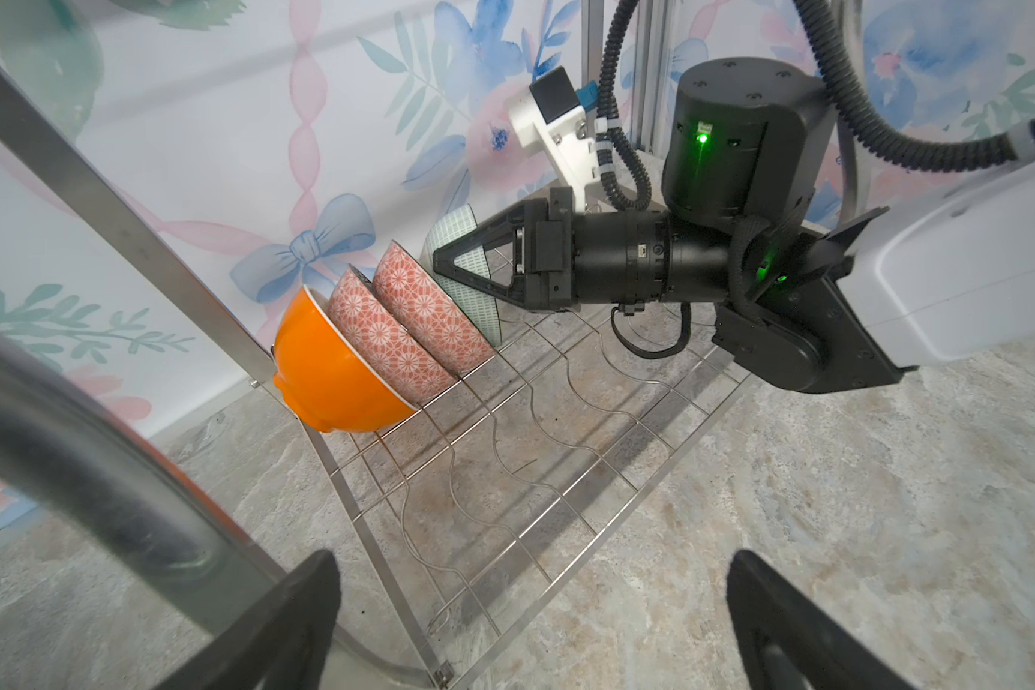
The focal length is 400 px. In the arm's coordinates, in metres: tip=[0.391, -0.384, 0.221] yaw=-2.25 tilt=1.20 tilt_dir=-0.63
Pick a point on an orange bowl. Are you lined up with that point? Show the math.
Orange bowl: at (336, 393)
Where the gripper would land if lowered straight down: (576, 669)
Offset right in the image ≈ -0.139 m
Offset up in the image ≈ 0.126 m
Image right, in the arm's axes = (cos(yaw), sin(yaw)) = (cos(-2.25), sin(-2.25)) = (-0.628, -0.778)
Image up, in the arm's axes = (-sin(yaw), cos(yaw)) = (0.778, -0.628)
Move = offset right × image right + offset up × image up = -0.139 × (-0.628, -0.778) + 0.126 × (0.778, -0.628) = (0.185, 0.029) m
Goal = tip + move = (0.391, -0.384) + (0.185, 0.029) = (0.576, -0.355) m
Distance to move = √(0.185² + 0.029²) = 0.187 m
Lined up (within 0.02 m)? 0.187 ≥ 0.02, so no
